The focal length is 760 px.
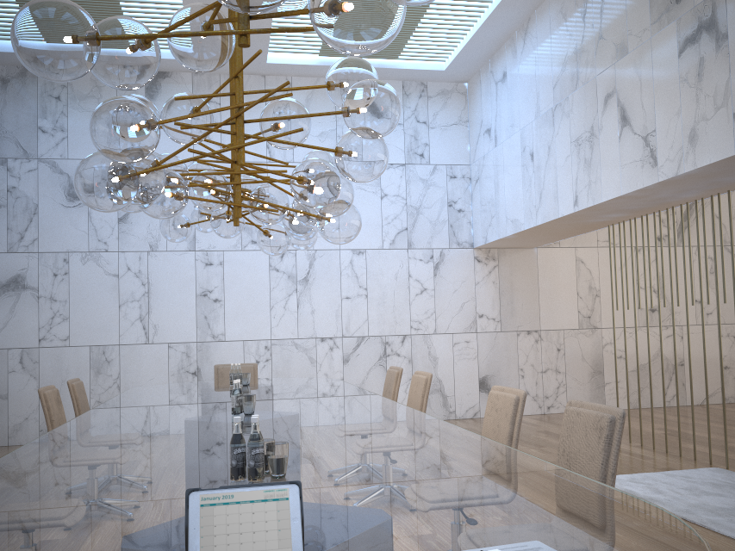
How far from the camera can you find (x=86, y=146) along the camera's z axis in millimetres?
10433

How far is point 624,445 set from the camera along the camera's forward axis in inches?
320

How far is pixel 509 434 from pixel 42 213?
8.29 metres

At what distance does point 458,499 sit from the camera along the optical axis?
7.12 ft

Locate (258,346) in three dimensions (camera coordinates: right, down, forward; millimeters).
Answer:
(-1511, 985, 10621)

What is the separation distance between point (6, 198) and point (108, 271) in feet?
5.22

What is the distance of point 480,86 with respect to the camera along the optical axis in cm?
1088

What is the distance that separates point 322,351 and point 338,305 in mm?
692

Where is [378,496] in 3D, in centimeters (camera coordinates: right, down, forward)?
(3, 66, 226)

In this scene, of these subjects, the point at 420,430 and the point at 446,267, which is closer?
the point at 420,430

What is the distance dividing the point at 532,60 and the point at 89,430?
6.83 metres

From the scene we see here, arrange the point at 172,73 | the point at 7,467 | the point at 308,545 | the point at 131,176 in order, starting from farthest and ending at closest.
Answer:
the point at 172,73
the point at 131,176
the point at 7,467
the point at 308,545

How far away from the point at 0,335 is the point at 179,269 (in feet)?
7.87

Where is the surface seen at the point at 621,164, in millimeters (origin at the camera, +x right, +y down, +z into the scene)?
(2346, -1022, 6987)

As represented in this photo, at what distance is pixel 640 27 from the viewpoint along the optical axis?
664 cm

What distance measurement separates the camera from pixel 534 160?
8.99m

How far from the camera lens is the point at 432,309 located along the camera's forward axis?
11.1 m

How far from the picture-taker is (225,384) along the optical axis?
776 centimetres

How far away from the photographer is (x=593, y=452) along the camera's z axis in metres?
2.98

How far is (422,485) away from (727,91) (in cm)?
441

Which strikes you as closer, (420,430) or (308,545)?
(308,545)

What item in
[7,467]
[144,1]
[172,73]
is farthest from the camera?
[172,73]

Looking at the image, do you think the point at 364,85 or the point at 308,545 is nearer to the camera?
the point at 308,545
